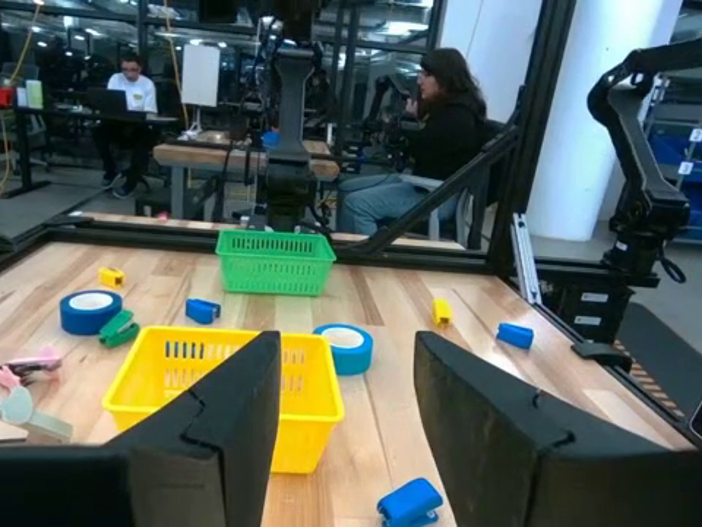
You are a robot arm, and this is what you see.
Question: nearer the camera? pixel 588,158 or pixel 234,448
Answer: pixel 234,448

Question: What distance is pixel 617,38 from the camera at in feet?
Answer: 11.2 ft

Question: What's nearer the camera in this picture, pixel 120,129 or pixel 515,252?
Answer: pixel 515,252

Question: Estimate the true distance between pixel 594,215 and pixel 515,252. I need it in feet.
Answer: 11.1 ft

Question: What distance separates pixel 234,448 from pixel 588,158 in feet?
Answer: 13.1 ft

